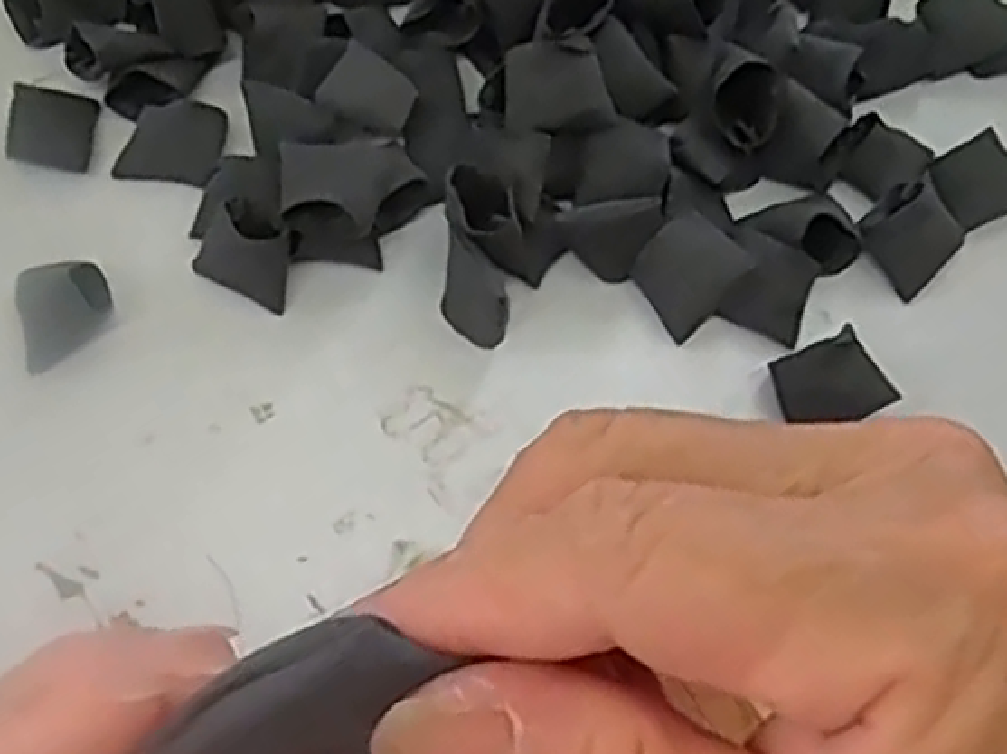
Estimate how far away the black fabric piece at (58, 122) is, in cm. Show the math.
Endpoints: (8, 119), (94, 136)
True size ≈ 3.8 cm
Apparent size = √((94 - 8)² + (136 - 119)²) = 88 px
Focal length ≈ 1120 px
Depth = focal length · true size / apparent size = 1120 · 3.8 / 88 = 48.4 cm
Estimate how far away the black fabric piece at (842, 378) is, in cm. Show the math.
Endpoints: (782, 415), (878, 366)
True size ≈ 4.1 cm
Apparent size = √((878 - 782)² + (415 - 366)²) = 108 px
Depth = focal length · true size / apparent size = 1120 · 4.1 / 108 = 42.5 cm
